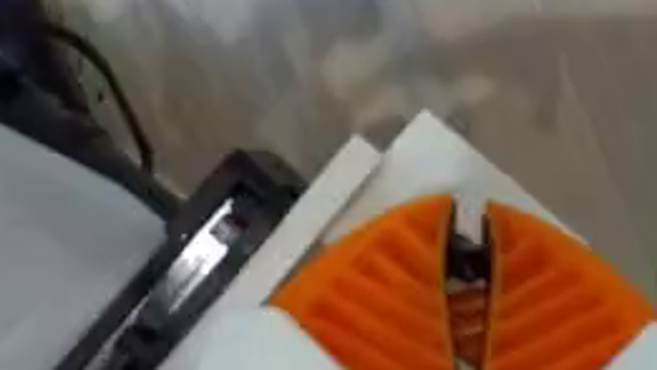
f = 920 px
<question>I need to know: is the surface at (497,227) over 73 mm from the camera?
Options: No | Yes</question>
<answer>Yes</answer>
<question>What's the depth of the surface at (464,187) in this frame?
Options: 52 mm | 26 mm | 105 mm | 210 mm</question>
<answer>210 mm</answer>
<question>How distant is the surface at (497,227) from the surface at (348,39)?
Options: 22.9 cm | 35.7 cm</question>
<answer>22.9 cm</answer>
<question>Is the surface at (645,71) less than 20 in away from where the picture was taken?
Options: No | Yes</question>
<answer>Yes</answer>
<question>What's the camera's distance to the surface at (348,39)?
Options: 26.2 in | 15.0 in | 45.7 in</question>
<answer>15.0 in</answer>
